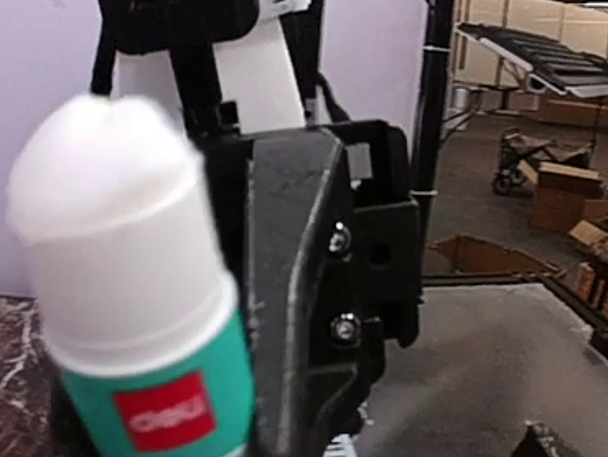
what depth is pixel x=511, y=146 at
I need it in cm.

409.3

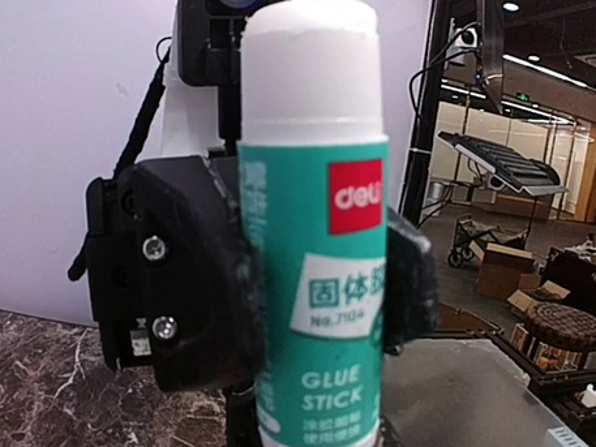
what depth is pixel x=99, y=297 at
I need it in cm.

13.4

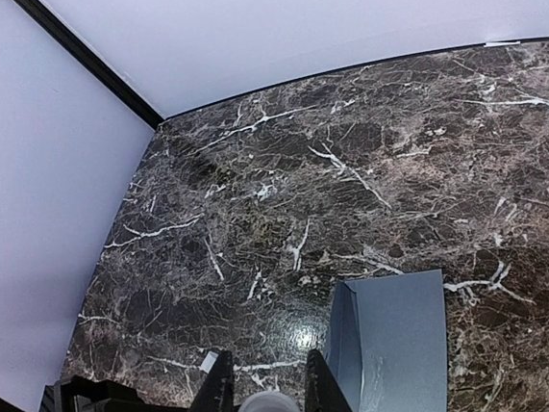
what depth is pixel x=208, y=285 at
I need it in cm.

45.3

